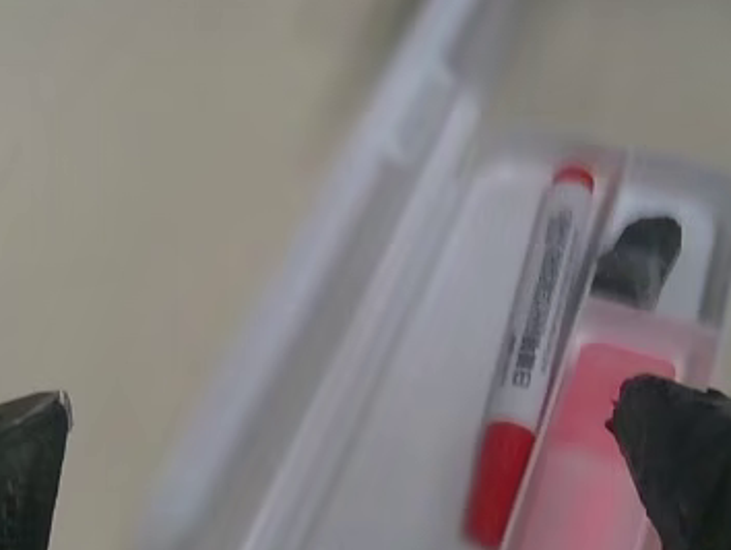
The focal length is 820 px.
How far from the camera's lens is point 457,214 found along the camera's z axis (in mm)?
271

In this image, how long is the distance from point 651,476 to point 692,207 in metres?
0.19

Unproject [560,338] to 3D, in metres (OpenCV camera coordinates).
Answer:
(0.054, 0.018, 0.236)

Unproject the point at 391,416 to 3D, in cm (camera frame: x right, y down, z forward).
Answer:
(0.7, 4.1, 23.2)

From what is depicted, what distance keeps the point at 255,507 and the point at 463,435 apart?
0.06m

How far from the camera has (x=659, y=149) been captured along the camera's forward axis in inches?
11.31

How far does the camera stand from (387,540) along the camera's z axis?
21.0 cm

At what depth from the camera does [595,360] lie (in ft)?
0.75

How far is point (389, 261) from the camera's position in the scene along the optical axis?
9.75 inches

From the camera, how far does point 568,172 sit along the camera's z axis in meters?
0.27

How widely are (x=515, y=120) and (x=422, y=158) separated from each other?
52 millimetres

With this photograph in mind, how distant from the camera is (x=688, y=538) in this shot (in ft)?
0.29

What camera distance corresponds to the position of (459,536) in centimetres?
21.1

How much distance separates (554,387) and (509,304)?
3.7 centimetres

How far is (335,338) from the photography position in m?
0.23

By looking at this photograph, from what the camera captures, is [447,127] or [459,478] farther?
[447,127]

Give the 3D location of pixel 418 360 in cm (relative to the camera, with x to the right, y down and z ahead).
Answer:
(1.5, 2.6, 24.2)

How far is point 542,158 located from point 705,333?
0.08 m

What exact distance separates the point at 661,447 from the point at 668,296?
0.17 metres
